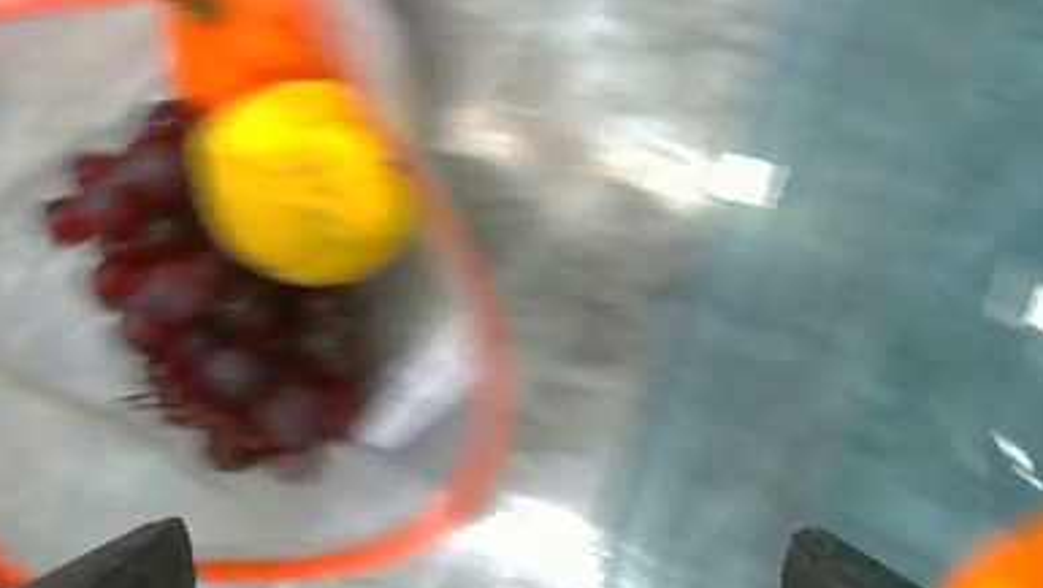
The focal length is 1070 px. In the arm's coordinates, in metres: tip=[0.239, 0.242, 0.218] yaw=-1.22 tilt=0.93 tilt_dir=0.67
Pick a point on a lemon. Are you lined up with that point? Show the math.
Lemon: pixel (299, 182)
Spot straight below the gripper: (763, 473)
Gap right in the image ≈ -0.119 m
Gap up in the image ≈ 0.086 m
Image right, in the arm's axes = (cos(yaw), sin(yaw)) = (cos(-1.22), sin(-1.22)) = (0.344, -0.939)
Image up, in the arm's axes = (-sin(yaw), cos(yaw)) = (0.939, 0.344)
Move = gap right × image right + gap up × image up = -0.119 × (0.344, -0.939) + 0.086 × (0.939, 0.344) = (0.040, 0.141) m
Goal = tip + move = (0.239, 0.242) + (0.040, 0.141) = (0.279, 0.383) m
Distance to move = √(0.040² + 0.141²) = 0.147 m
Lined up (within 0.02 m)? 0.147 ≥ 0.02, so no
